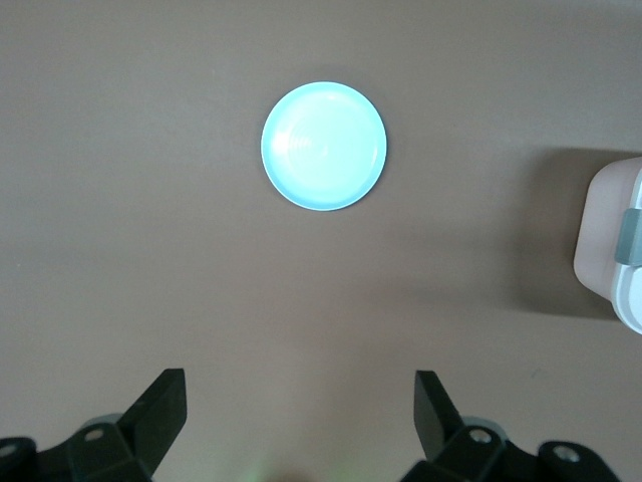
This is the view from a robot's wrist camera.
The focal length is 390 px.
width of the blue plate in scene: 7.3 inches
